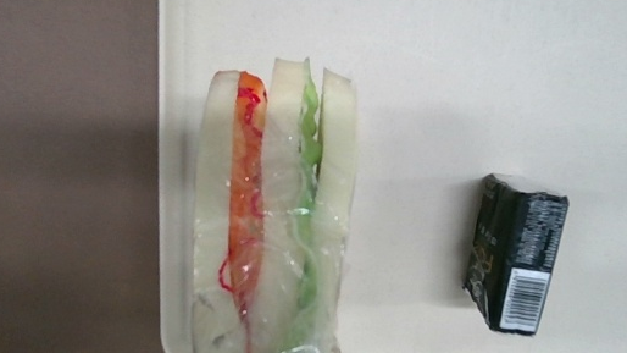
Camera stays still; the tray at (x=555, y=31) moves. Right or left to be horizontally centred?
left
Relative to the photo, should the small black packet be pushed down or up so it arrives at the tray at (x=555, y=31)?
up
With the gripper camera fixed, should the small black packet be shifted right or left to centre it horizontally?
left
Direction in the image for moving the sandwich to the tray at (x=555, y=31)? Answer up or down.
up
